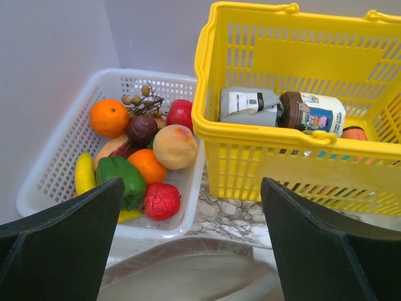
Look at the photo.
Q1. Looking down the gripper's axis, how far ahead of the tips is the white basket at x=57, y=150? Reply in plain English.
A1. The gripper's remaining advance to be level with the white basket at x=57, y=150 is 19.1 cm.

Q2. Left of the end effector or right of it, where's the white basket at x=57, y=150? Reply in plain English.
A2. To grasp the white basket at x=57, y=150, the jaws have to slide left.

